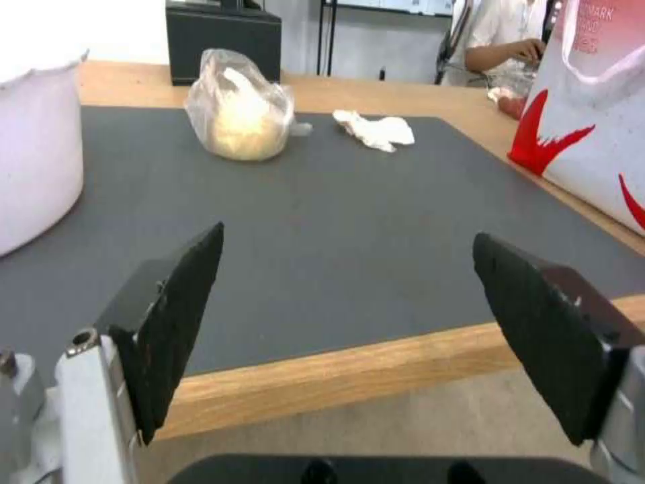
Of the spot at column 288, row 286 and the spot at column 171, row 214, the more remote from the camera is the spot at column 171, row 214.
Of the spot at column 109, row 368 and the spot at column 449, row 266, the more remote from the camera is the spot at column 449, row 266.
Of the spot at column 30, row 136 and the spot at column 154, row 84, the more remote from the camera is the spot at column 154, row 84.
